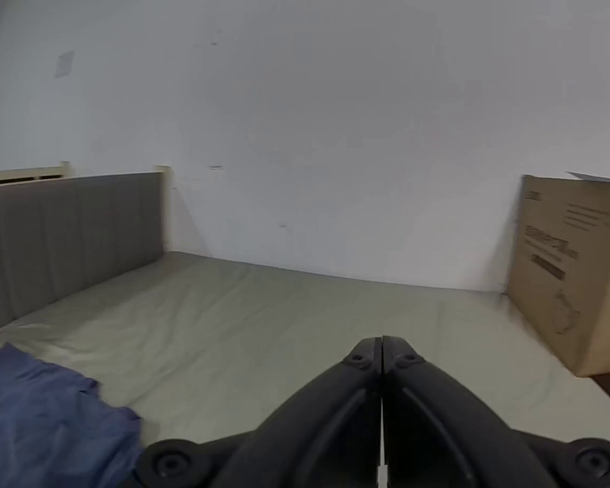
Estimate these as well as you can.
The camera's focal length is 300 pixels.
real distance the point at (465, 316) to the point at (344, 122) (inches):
32
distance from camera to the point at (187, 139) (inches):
50
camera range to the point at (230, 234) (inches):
51
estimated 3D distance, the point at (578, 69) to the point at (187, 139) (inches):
68
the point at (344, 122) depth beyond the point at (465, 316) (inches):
8
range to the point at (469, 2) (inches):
32
